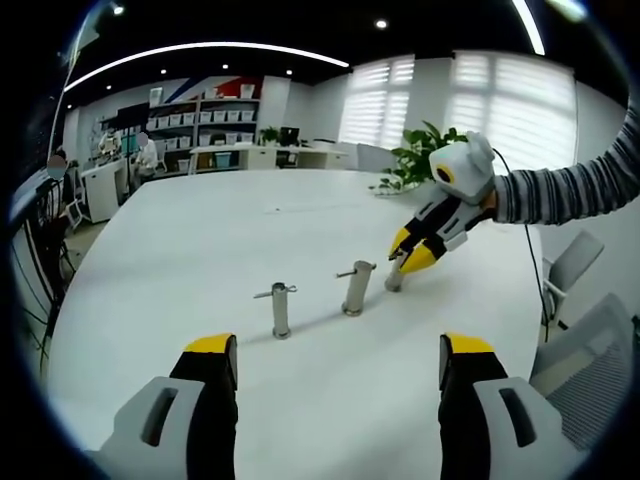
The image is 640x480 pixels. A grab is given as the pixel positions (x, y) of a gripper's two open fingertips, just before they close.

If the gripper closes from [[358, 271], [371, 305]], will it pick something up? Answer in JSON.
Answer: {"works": true}

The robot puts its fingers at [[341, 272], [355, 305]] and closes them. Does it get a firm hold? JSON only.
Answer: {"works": true}

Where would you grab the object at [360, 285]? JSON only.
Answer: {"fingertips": [[322, 296], [383, 289]]}

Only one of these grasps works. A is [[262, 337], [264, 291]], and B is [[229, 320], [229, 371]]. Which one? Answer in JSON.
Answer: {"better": "A", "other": "misses"}

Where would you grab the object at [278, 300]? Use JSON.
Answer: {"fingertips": [[236, 321], [315, 303]]}

